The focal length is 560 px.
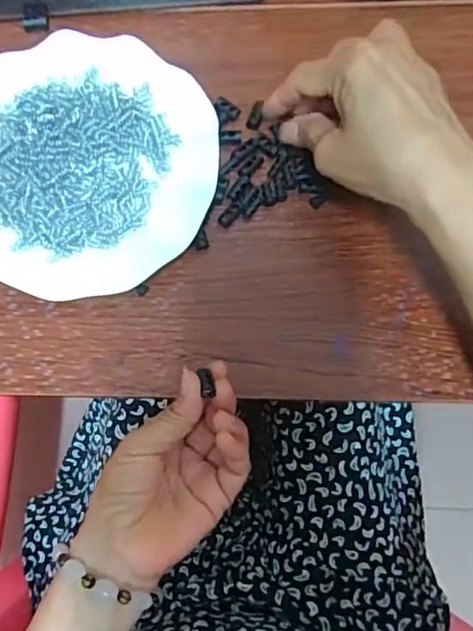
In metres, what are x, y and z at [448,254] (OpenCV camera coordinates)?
(0.112, -0.031, 0.324)

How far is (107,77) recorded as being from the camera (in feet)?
1.311

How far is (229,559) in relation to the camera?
0.473 m

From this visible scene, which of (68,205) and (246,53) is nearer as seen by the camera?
(68,205)

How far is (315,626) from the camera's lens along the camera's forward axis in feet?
1.357

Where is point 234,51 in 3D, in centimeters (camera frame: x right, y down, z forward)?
(-0.5, -19.6, 44.3)

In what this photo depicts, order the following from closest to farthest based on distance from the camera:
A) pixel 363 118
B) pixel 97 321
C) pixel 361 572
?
pixel 363 118 → pixel 97 321 → pixel 361 572

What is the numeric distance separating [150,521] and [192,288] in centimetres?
16.0

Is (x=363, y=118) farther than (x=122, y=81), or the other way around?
(x=122, y=81)

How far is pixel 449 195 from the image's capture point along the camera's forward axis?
315 mm

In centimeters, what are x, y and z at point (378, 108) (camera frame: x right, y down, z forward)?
(7.3, -10.9, 32.4)

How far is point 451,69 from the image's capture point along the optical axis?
1.448ft

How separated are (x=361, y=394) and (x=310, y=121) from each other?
17.8 centimetres

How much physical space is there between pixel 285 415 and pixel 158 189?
216mm

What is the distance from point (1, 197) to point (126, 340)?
0.130m

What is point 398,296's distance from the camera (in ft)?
1.323

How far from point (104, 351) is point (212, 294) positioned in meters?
0.084

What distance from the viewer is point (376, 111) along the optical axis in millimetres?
325

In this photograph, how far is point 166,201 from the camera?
385 mm

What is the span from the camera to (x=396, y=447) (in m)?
0.524

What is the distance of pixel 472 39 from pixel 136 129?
24.8cm

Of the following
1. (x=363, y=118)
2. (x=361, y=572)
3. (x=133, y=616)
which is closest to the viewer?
(x=133, y=616)

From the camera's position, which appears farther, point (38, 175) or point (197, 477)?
point (38, 175)
